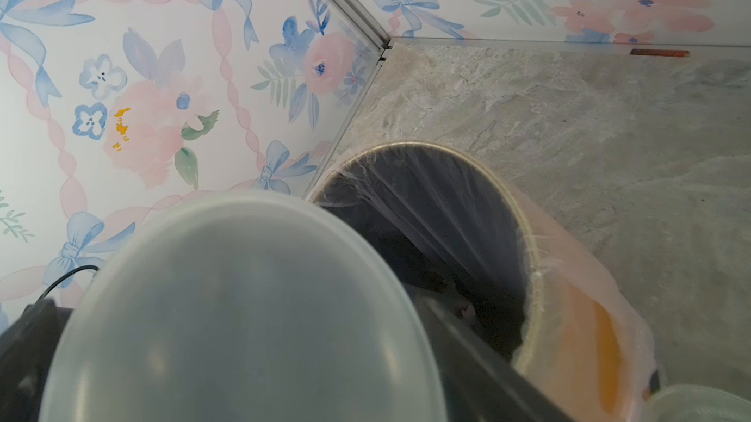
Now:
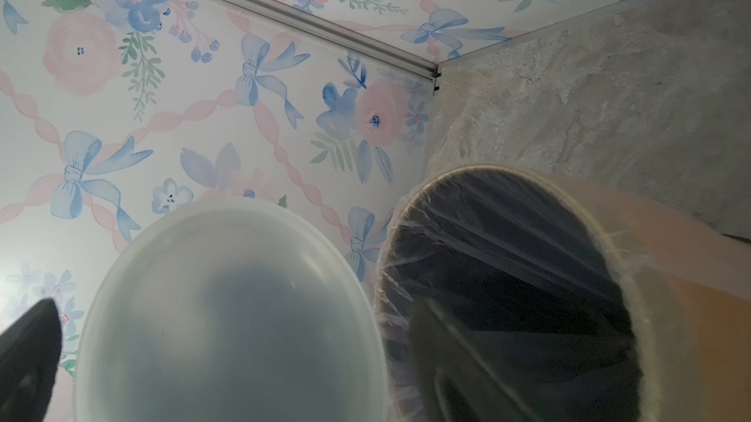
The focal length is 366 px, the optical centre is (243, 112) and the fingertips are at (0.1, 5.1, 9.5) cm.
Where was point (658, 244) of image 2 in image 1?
[562, 253]
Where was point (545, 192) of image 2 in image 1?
[488, 186]
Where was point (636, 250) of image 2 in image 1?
[552, 254]
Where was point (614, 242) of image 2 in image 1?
[536, 243]
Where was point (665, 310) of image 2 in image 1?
[555, 304]
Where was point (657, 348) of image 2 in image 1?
[541, 329]
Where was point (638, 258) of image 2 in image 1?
[552, 261]
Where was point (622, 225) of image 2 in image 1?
[543, 232]
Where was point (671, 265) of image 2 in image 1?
[569, 271]
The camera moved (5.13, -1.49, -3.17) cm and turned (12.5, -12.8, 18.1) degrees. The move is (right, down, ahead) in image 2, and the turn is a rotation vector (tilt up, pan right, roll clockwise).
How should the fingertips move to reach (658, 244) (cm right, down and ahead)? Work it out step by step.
Match in image 1: (562, 253)
Lens distortion: small
With the camera's turn undone = (562, 253) rotated by (-12.5, 12.8, -18.1) degrees = (854, 241)
Disparity in x = 854 - 658 = 196 px
Pixels from centre = 854 - 243 = 611 px
Depth = (focal length * move right - pixels from centre * move ahead) / disparity = (366 * 5.13 - 611 * (-3.17)) / 196 = (1877.58 - (-1936.87)) / 196 = 3814.45 / 196 = 19.5 cm
Right of the camera ~ 22.2 cm
Down from the camera ~ 6.6 cm
From the fingertips = (right, down, depth) - fingertips = (22.2, 6.6, 19.5) - (0.1, 5.1, 9.5) = (22.1, 1.5, 10.0) cm
Between the fingers? no
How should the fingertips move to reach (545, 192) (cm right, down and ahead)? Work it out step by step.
Match in image 1: (488, 186)
Lens distortion: small
With the camera's turn undone = (488, 186) rotated by (-12.5, 12.8, -18.1) degrees = (678, 179)
Disparity in x = 678 - 545 = 133 px
Pixels from centre = 678 - 243 = 435 px
Depth = (focal length * move right - pixels from centre * move ahead) / disparity = (366 * 5.13 - 435 * (-3.17)) / 133 = (1877.58 - (-1378.95)) / 133 = 3256.53 / 133 = 24.5 cm
Right of the camera ~ 20.3 cm
Down from the camera ~ 5.1 cm
From the fingertips = (right, down, depth) - fingertips = (20.3, 5.1, 24.5) - (0.1, 5.1, 9.5) = (20.2, 0.0, 15.0) cm
Between the fingers? no
